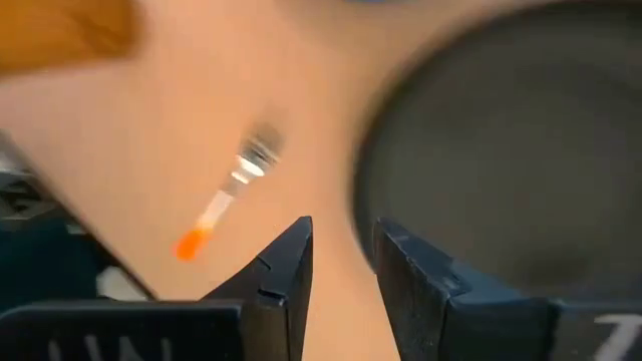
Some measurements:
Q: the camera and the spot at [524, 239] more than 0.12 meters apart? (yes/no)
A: yes
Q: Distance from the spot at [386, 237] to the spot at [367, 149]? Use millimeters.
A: about 187 millimeters
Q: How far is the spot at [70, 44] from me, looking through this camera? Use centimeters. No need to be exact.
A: about 29 centimeters
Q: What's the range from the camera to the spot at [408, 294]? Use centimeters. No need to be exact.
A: about 8 centimeters
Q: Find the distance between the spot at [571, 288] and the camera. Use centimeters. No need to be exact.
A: about 27 centimeters
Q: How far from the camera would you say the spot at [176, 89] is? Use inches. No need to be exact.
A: about 11 inches
